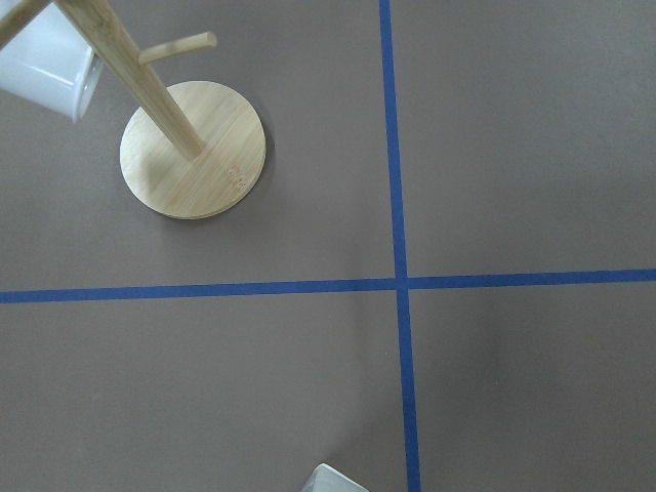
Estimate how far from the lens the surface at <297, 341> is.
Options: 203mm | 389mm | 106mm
389mm

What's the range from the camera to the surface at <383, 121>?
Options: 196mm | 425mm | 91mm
425mm

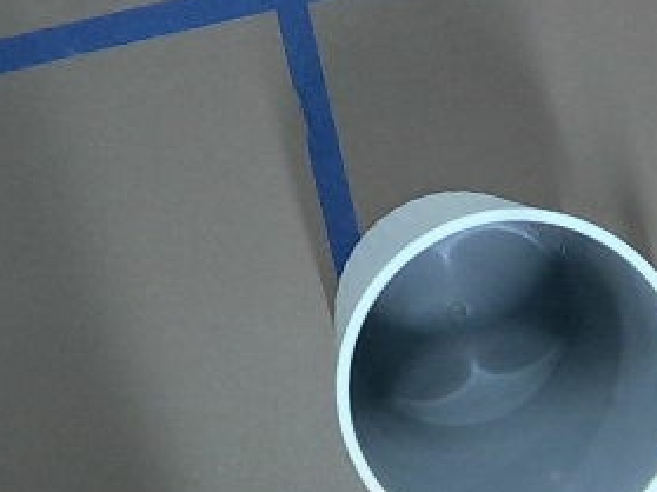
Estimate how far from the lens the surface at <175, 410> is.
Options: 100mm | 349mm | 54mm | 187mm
349mm

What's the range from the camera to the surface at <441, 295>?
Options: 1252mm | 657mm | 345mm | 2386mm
345mm

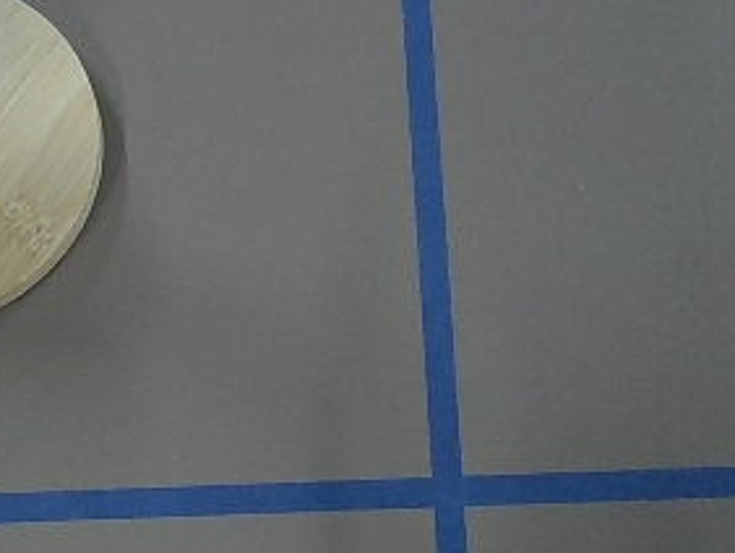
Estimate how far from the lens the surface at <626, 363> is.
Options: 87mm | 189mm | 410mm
410mm

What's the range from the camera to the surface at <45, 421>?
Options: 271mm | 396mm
396mm

